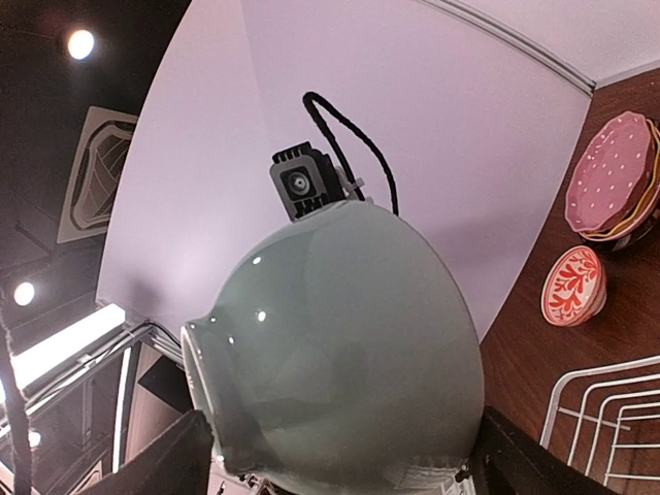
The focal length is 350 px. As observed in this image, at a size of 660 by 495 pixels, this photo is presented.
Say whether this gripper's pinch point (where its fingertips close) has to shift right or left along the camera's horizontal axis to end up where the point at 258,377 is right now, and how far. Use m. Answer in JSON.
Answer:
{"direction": "left", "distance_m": 0.021}

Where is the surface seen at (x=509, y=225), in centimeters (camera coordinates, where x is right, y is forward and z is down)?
(37.5, 68.6, -4.2)

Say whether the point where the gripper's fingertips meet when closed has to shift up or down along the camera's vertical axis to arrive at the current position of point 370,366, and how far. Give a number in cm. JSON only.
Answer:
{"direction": "up", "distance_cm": 2.5}

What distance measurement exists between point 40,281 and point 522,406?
2646mm

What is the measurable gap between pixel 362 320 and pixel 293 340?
18 mm

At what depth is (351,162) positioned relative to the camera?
0.700 meters

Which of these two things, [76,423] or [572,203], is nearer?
[572,203]

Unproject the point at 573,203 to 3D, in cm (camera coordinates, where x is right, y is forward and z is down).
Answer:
(37.4, 45.8, -6.5)

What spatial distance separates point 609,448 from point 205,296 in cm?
81.4

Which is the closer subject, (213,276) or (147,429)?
(213,276)

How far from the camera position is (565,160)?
2.121ft

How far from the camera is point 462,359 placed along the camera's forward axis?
0.090 metres

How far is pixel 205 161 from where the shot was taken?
0.728m

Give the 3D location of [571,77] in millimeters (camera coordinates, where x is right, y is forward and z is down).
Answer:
(531, 598, -375)

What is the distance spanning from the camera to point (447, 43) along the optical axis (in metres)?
0.635

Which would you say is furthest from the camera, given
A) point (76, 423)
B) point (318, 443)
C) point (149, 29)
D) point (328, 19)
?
point (76, 423)

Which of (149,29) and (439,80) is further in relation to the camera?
(149,29)

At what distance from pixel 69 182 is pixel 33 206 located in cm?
29.4

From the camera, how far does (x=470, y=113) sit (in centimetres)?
65.7

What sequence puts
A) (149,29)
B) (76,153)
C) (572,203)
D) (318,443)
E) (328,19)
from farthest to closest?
(149,29), (76,153), (328,19), (572,203), (318,443)

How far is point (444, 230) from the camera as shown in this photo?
0.704m

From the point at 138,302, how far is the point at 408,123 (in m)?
0.788

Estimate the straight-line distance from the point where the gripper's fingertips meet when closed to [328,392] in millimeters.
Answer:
22

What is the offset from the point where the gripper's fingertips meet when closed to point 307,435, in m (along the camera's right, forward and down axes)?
(-0.009, -0.012, -0.006)

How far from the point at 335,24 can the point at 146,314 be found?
2.741 feet

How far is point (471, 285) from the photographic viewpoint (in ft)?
2.352

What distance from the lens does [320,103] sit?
26.86 inches
